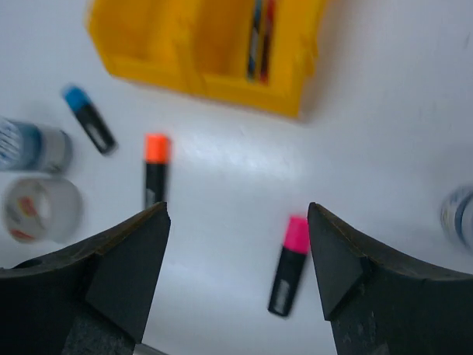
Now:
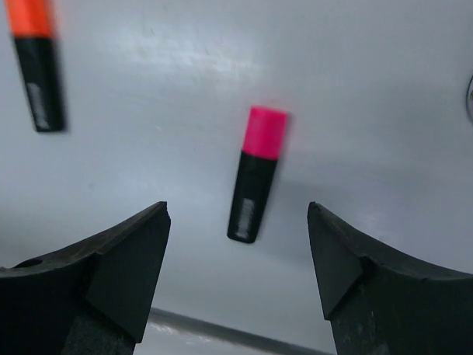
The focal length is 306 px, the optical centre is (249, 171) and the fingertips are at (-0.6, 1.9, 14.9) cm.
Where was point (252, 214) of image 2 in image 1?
[287, 293]
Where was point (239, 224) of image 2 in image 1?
[277, 301]
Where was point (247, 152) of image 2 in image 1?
[286, 247]
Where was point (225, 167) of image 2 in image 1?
[269, 256]
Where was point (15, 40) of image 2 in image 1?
[146, 163]
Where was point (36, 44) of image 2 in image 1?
[157, 167]
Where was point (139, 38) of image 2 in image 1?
[224, 161]
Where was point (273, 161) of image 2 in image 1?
[304, 255]
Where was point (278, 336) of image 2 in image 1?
out of view
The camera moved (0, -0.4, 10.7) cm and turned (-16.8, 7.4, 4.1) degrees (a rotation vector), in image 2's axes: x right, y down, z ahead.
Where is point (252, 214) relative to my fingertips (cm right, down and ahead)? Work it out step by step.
Same point in image 1: (287, 293)
Lens distortion: small, but there's too little parallax to triangulate reliably
Depth by eye ≈ 22.8 cm
Right of the camera = (x - centre x) * depth / focal length = (252 - 249) * 22.8 / 306 = 0.2 cm
Down from the camera = (y - centre y) * depth / focal length = (214 - 171) * 22.8 / 306 = 3.2 cm
Offset = (right, down, depth) - fingertips = (0.2, 3.2, 22.8) - (-0.6, 1.9, 14.9) = (0.8, 1.3, 7.9) cm
Between the fingers? no
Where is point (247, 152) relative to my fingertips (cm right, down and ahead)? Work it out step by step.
Same point in image 1: (286, 247)
Lens distortion: small
Without the rotation = (286, 247) rotated by (16.8, -7.4, -4.1) degrees = (248, 154)
Disparity in y = 154 - 152 = 2 px, too small to triangulate
Depth by eye ≈ 21.7 cm
Right of the camera = (x - centre x) * depth / focal length = (247 - 249) * 21.7 / 306 = -0.1 cm
Down from the camera = (y - centre y) * depth / focal length = (152 - 171) * 21.7 / 306 = -1.3 cm
Offset = (right, down, depth) - fingertips = (-0.1, -1.3, 21.7) - (-0.6, 1.9, 14.9) = (0.5, -3.2, 6.8) cm
Between the fingers? no
